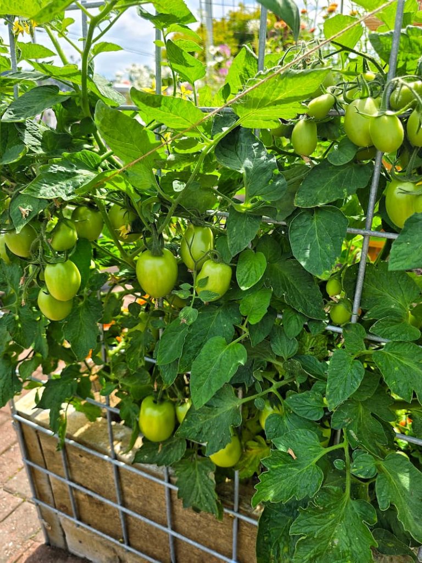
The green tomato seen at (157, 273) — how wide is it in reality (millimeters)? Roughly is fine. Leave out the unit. 55
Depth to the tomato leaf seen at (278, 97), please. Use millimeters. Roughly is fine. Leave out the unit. 855
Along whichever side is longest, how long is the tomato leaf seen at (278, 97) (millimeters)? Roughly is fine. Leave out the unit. 117
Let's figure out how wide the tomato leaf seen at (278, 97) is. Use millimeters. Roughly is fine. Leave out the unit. 60
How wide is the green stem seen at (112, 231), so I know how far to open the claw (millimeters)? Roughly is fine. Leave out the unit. 7
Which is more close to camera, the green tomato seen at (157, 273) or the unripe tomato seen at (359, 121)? unripe tomato
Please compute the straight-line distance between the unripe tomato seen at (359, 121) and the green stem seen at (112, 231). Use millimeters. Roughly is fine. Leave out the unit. 398
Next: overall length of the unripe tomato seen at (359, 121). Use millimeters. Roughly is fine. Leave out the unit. 56
